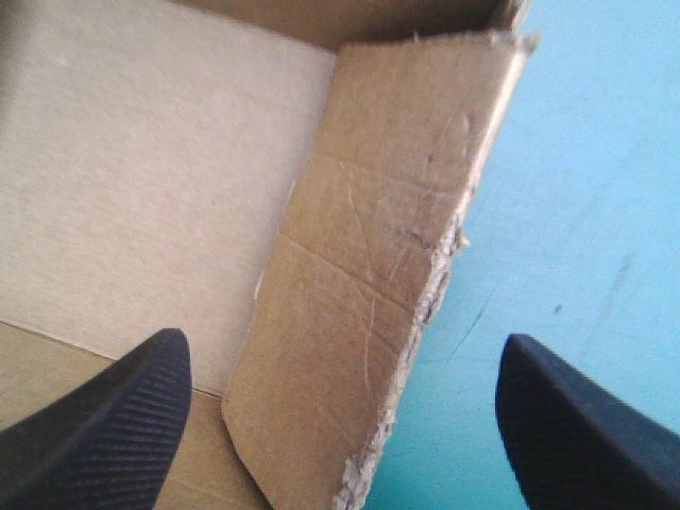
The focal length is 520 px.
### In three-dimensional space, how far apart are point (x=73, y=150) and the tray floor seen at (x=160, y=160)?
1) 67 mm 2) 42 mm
2

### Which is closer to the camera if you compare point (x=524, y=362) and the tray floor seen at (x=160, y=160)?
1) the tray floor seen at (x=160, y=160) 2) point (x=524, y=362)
2

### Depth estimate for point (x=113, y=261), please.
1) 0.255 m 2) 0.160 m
1

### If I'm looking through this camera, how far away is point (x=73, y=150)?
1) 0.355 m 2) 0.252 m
2

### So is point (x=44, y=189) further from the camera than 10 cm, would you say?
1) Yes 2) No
1

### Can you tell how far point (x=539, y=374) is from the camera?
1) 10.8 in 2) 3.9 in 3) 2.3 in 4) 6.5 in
2

